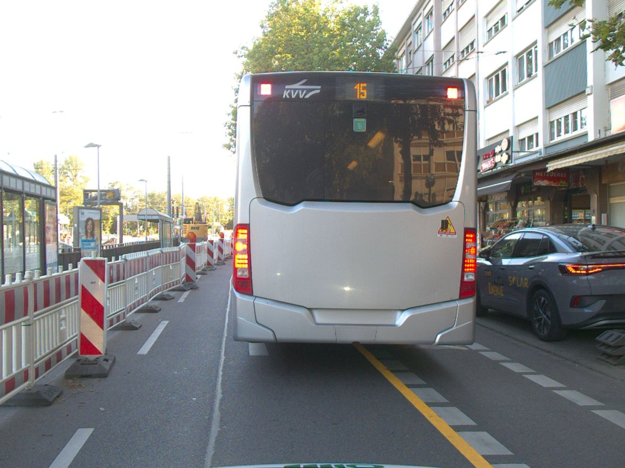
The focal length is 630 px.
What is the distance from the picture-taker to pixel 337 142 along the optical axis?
6.31 m

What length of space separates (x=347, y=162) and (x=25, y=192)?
10020 millimetres

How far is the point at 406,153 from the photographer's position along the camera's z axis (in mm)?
6348

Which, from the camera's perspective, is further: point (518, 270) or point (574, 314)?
point (518, 270)

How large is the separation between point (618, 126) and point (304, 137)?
11753 millimetres

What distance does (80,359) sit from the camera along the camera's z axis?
6.71 metres

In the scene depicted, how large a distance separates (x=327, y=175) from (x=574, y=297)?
14.0ft

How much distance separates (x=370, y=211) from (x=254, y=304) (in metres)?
1.45

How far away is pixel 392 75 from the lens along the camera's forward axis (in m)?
6.31

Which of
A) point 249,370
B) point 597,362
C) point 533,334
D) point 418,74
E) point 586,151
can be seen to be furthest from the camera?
point 586,151

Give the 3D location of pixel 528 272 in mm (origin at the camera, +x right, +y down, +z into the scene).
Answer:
(3303, 566, 9706)

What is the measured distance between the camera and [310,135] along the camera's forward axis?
20.5 feet

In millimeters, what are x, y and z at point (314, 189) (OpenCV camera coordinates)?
(18, -421, 6256)

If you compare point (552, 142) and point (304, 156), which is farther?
point (552, 142)

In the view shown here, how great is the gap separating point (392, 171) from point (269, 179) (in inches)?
48.5

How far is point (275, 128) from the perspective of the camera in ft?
20.5

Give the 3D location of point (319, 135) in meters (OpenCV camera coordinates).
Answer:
(0.07, -0.93, 6.25)

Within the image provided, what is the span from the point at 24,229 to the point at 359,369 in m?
9.79

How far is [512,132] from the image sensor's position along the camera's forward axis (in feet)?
87.9

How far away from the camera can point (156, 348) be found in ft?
26.5

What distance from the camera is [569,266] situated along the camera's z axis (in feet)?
28.2

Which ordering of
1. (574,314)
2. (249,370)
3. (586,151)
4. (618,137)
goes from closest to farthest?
1. (249,370)
2. (574,314)
3. (618,137)
4. (586,151)
